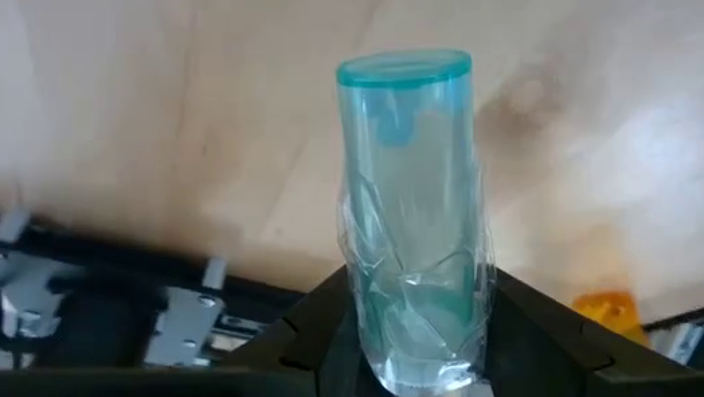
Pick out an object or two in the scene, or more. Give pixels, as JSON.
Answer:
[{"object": "clear pale-teal bottle", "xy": [411, 210]}]

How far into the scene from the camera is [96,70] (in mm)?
152

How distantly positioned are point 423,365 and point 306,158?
0.11m

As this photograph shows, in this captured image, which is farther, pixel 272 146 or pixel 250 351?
pixel 272 146

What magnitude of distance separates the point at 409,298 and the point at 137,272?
0.22 metres

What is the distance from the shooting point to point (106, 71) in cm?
15.1

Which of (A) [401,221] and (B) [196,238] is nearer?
(A) [401,221]

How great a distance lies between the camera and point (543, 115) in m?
0.15

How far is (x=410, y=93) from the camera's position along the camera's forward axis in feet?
0.25

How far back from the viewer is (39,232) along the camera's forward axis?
24.5 cm

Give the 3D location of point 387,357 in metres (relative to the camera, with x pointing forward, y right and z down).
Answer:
(0.089, 0.008, 0.033)

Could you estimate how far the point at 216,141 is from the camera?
0.18 meters

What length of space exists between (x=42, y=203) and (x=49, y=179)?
30 mm

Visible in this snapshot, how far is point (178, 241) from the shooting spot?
0.26 m

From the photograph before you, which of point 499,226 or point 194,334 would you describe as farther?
point 194,334

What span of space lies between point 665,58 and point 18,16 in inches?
7.57

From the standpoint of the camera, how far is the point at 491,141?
0.16 meters

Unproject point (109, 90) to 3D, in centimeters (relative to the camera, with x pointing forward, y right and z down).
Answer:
(15.9, -8.5, -3.8)
